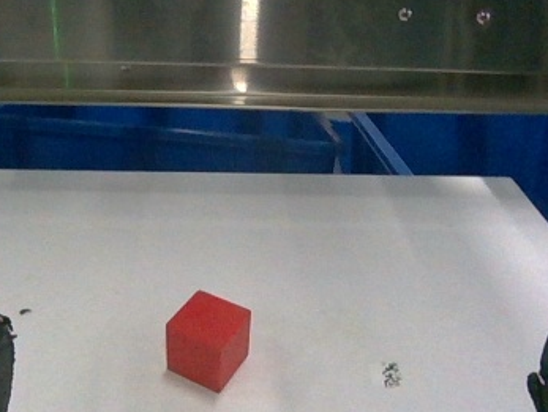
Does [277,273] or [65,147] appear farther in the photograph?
[65,147]

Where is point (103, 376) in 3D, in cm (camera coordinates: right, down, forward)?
(-9.5, 9.5, 34.6)

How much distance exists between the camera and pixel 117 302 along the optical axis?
0.401 metres

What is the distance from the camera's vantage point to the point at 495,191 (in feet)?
1.877

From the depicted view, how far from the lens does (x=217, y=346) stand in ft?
1.077

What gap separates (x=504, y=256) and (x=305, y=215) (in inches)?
5.91

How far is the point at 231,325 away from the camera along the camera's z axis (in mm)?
341

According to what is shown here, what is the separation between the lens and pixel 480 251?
0.486 m

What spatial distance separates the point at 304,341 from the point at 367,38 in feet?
0.756

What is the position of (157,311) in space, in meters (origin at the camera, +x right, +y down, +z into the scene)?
(-0.074, 0.067, 0.396)

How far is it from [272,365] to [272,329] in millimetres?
31

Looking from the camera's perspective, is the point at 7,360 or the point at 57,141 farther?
the point at 57,141

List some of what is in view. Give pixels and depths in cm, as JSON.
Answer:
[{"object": "magnetic block", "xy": [209, 341], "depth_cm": 33.0}]

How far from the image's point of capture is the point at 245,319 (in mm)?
347

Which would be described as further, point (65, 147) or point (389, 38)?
point (65, 147)

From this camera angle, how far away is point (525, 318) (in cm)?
42.2

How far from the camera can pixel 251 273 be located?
43.8 centimetres

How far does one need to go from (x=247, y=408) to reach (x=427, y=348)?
0.394 ft
